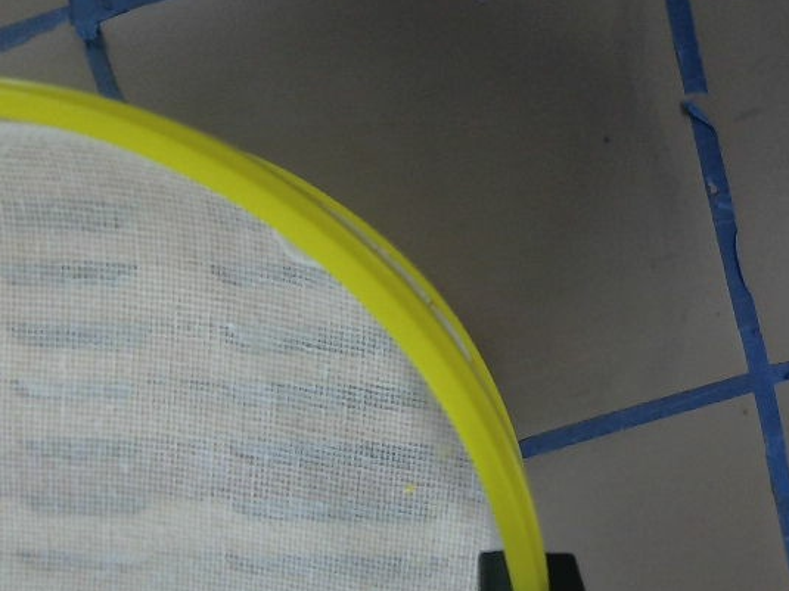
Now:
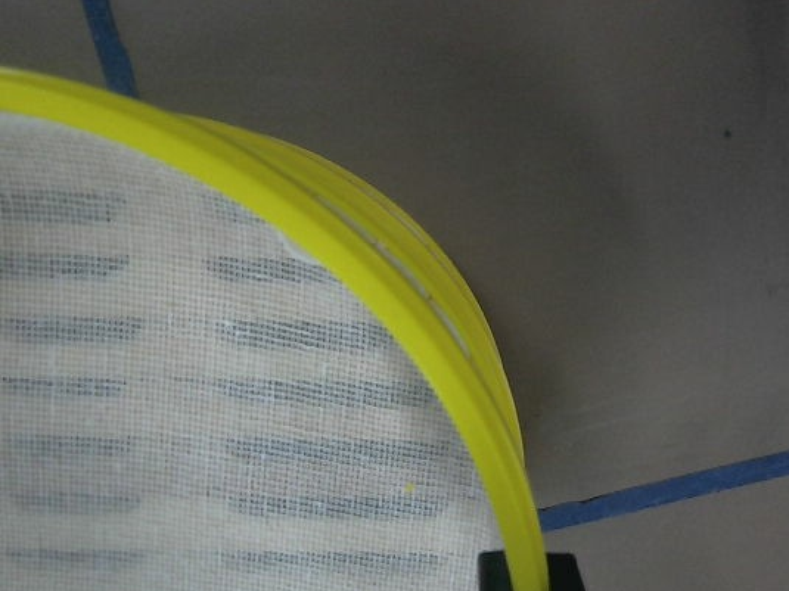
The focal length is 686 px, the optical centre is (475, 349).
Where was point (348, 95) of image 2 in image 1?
[303, 127]
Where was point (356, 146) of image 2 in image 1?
[311, 167]
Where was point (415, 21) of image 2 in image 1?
[351, 66]
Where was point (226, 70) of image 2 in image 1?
[206, 113]
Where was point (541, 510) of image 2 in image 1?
hidden
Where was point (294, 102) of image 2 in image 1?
[260, 135]
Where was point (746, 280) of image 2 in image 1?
[632, 256]
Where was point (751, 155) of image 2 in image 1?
[627, 155]
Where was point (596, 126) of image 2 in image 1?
[501, 139]
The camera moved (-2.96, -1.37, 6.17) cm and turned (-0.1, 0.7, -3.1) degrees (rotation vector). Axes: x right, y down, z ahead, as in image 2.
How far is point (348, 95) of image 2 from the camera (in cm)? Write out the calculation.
Match in image 1: (303, 127)
Lens distortion: small
Corrected for the turn = (303, 127) rotated by (0.1, -0.7, 3.1) degrees = (306, 116)
Shift in x = 306 - 348 = -42 px
Pixels from centre = 306 - 475 = -169 px
Depth = (focal length × move right - pixels from centre × move ahead) / shift = (686 × (-2.96) - (-169) × 6.17) / (-42) = (-2030.56 - (-1042.73)) / (-42) = -987.83 / (-42) = 23.5 cm
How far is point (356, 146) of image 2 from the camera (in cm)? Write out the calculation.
Match in image 1: (311, 167)
Lens distortion: small
Corrected for the turn = (311, 167) rotated by (0.1, -0.7, 3.1) degrees = (312, 156)
Shift in x = 312 - 356 = -44 px
Pixels from centre = 312 - 475 = -163 px
Depth = (focal length × move right - pixels from centre × move ahead) / shift = (686 × (-2.96) - (-163) × 6.17) / (-44) = (-2030.56 - (-1005.71)) / (-44) = -1024.85 / (-44) = 23.3 cm
